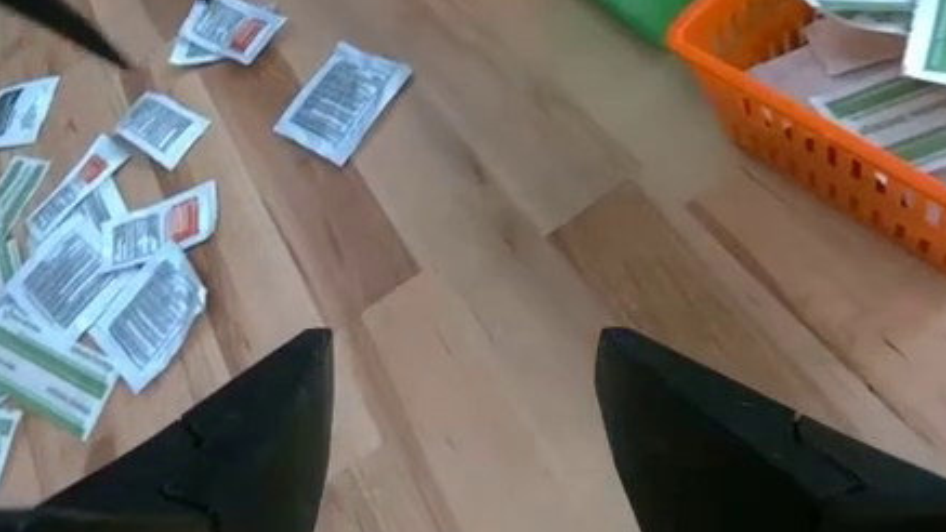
> In a horizontally flipped copy of this image, which side of the green strip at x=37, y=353 would the white printed packet at x=340, y=102 be on, left or right?
Left
> From the camera's spot, on which side of the green strip should I tell someone to look for the white printed packet at x=340, y=102, right or left?
Right
